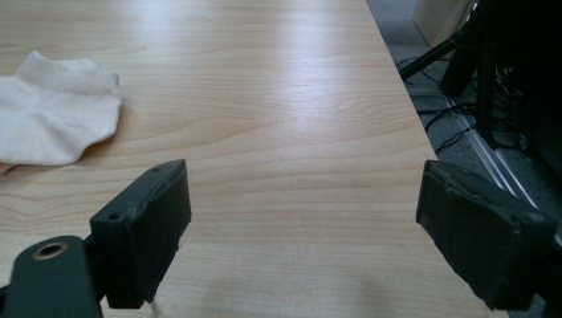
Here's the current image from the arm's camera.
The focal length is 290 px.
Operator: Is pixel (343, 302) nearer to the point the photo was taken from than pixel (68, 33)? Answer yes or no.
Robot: Yes.
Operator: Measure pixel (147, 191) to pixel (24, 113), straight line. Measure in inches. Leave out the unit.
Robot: 7.2
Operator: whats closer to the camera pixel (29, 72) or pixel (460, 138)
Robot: pixel (29, 72)
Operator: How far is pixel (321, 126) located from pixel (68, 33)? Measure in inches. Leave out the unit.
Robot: 10.5
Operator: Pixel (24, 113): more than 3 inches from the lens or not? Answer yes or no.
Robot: Yes.
